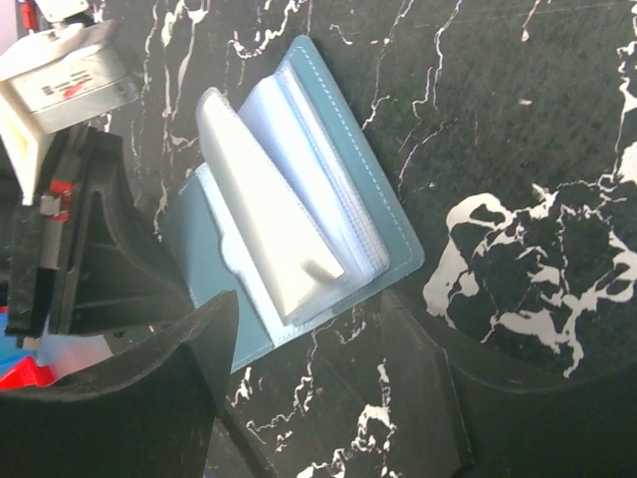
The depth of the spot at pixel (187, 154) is 0.266 m.
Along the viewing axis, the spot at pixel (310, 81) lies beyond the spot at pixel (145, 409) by 0.107 m.
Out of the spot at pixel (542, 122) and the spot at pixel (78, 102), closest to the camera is the spot at pixel (542, 122).
